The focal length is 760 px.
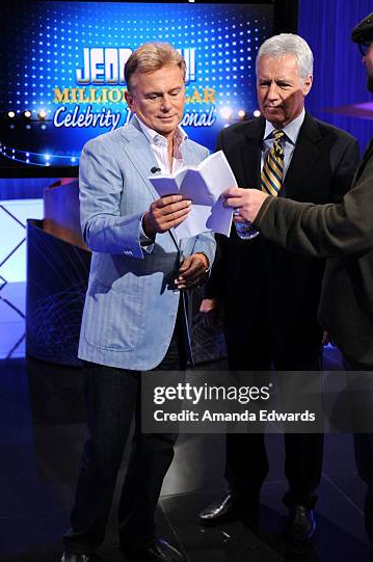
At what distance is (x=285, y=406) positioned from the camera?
293 centimetres

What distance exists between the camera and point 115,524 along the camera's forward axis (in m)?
2.59

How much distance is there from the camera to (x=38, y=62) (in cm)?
411

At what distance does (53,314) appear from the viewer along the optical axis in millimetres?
4111

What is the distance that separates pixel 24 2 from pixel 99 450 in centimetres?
276

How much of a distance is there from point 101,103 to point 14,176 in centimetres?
63

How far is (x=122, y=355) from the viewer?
2.06 metres

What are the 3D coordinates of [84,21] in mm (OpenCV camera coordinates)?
(-544, -1386, 4105)

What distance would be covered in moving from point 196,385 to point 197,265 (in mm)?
1981

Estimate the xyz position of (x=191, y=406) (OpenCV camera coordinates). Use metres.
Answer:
(0.03, 0.62, 3.76)

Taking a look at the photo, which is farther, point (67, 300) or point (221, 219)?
point (67, 300)

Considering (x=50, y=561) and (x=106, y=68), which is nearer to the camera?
(x=50, y=561)

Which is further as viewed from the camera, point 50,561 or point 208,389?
point 208,389

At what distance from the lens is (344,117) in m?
5.74

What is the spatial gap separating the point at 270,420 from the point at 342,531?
1010mm

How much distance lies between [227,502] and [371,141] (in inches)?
56.9

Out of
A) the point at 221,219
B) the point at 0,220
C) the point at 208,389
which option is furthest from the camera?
the point at 0,220

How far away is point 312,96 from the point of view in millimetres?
5774

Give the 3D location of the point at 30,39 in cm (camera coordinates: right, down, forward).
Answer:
(-82, -128, 407)

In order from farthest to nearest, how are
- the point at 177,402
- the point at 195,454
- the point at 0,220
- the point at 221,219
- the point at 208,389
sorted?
the point at 0,220
the point at 208,389
the point at 195,454
the point at 177,402
the point at 221,219

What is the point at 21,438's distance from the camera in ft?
10.8

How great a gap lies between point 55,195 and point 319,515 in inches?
95.1

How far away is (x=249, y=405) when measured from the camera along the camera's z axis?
3210 mm
